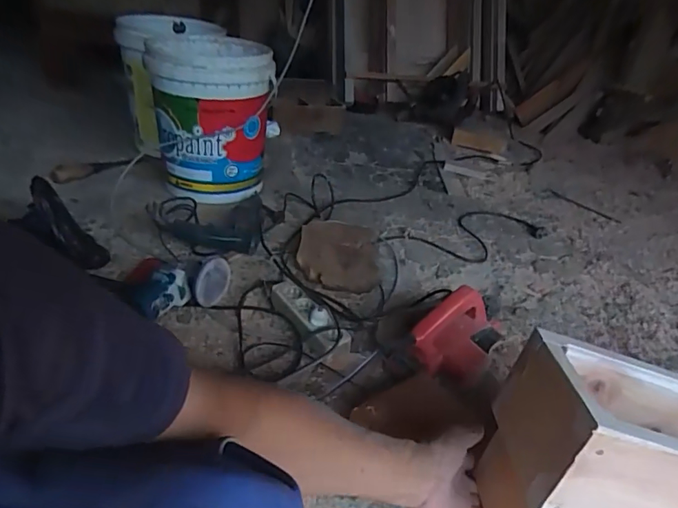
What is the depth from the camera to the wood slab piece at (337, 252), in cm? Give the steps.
Edge pixels: (295, 256), (377, 256)
Actual size across the line of sight ≈ 19.2 cm
Apparent size = 377 - 295 = 82 px
Focal length ≈ 480 px
Depth = focal length * actual size / apparent size = 480 * 19.2 / 82 = 112.4 cm
